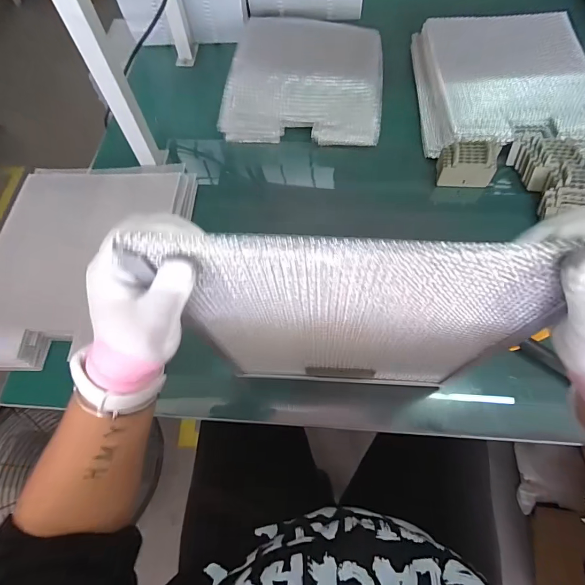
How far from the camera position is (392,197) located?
716 millimetres

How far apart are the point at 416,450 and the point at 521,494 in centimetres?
65.5

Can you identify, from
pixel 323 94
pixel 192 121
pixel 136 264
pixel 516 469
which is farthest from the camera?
pixel 516 469

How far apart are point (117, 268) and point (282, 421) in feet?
1.959

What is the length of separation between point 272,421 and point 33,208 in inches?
22.07

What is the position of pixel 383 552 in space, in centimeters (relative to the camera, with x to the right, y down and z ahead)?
(7.2, 20.7, 29.2)

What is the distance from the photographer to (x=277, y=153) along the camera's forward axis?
719mm

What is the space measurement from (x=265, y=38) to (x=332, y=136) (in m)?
0.260

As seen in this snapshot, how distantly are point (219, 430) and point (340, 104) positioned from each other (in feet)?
2.154

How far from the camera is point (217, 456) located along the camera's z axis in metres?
0.687

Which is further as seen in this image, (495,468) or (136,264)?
(495,468)

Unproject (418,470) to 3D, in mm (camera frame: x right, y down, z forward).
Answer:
(216, 305, 629)

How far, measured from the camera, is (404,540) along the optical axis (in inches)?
11.71

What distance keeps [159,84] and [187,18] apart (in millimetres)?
142

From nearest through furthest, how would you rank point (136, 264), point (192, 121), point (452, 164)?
1. point (136, 264)
2. point (452, 164)
3. point (192, 121)

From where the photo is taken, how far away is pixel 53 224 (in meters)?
0.585

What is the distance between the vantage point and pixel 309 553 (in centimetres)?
27.9

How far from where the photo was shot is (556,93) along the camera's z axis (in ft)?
2.100

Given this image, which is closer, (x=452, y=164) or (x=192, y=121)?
(x=452, y=164)

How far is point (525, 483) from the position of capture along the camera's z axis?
1.035m

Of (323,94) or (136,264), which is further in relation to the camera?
(323,94)

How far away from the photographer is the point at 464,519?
576 millimetres

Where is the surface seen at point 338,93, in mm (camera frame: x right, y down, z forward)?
(85, -368, 678)
